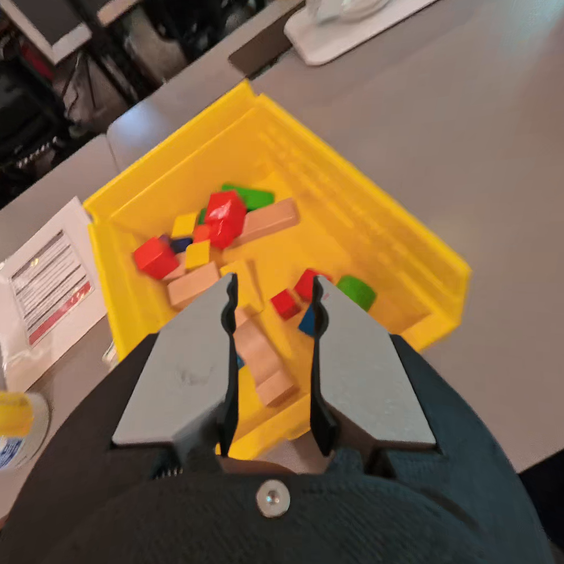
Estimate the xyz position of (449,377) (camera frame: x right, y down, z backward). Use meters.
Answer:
(0.131, 0.076, -0.218)

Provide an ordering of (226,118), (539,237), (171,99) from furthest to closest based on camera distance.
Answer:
(171,99) > (226,118) > (539,237)

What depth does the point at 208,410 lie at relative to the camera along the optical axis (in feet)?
0.217

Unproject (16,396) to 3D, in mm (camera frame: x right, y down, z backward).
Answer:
(-306, 132, -309)

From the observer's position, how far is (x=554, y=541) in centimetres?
27.2

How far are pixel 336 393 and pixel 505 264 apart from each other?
24.7cm

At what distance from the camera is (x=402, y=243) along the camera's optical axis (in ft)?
0.625

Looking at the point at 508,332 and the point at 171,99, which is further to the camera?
the point at 171,99

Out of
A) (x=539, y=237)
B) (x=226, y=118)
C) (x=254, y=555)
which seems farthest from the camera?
(x=226, y=118)

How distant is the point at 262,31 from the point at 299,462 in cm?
67.9

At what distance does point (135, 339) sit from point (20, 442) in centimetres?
22.4

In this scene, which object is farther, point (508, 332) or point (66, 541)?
point (508, 332)

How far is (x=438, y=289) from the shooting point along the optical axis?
178mm

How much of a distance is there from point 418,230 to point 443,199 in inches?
5.88

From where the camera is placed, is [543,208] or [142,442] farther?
[543,208]

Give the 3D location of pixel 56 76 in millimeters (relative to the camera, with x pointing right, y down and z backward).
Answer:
(-2236, -2024, -2910)

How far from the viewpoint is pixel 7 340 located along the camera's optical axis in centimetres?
40.5

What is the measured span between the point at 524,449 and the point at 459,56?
1.387 feet

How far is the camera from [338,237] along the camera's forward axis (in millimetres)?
283

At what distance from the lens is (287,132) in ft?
0.857

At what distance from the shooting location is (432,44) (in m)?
0.386

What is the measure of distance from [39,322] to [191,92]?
0.463 metres

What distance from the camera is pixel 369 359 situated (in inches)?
3.27
